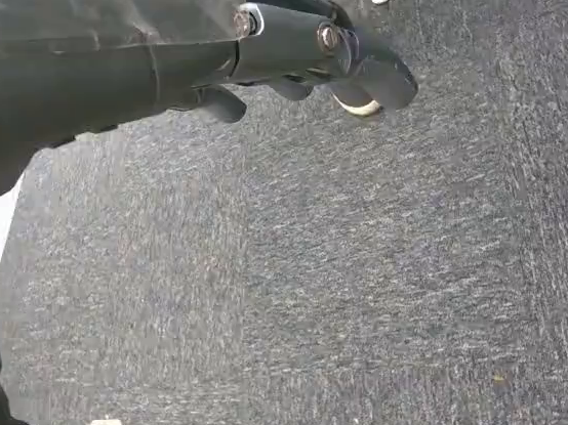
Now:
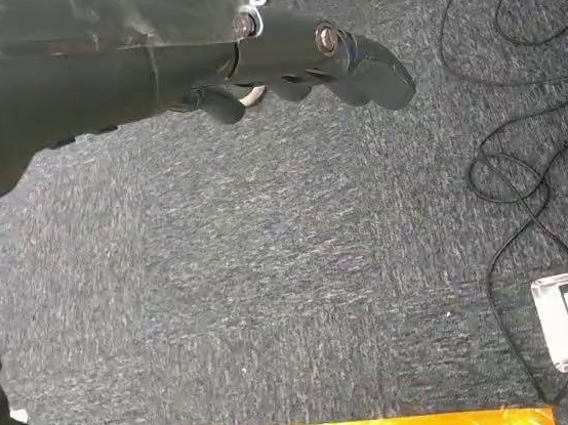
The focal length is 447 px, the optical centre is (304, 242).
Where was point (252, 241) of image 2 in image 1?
[370, 270]
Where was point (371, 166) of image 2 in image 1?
[525, 192]
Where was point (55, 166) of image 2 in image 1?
[158, 171]
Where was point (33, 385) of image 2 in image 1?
[128, 396]
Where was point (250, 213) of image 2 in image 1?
[368, 237]
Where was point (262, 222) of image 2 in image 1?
[383, 250]
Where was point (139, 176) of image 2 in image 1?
[243, 187]
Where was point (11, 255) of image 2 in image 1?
[113, 259]
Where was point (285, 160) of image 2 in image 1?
[412, 178]
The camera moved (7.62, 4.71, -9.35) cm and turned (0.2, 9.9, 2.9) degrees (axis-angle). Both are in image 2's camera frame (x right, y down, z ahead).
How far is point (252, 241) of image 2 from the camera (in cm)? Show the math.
Match in image 1: (370, 270)
Lens distortion: small
Corrected for the turn = (370, 270) rotated by (-0.2, -9.9, -2.9) degrees = (294, 270)
Shift in x = 294 - 252 = 42 px
Pixels from centre = 294 - 304 = -10 px
Depth = (focal length * move right - pixels from centre * move ahead) / shift = (447 * 7.62 - (-10) * (-9.35)) / 42 = (3406.14 - 93.5) / 42 = 3312.64 / 42 = 78.9 cm
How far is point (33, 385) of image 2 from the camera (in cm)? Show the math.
Match in image 1: (128, 396)
Lens distortion: small
Corrected for the turn = (128, 396) rotated by (-0.2, -9.9, -2.9) degrees = (40, 423)
Shift in y = 423 - 385 = 38 px
Pixels from centre = 423 - 242 = 181 px
Depth = (focal length * move down - pixels from centre * move ahead) / shift = (447 * 4.71 - 181 * (-9.35)) / 38 = (2105.37 - (-1692.35)) / 38 = 3797.72 / 38 = 99.9 cm
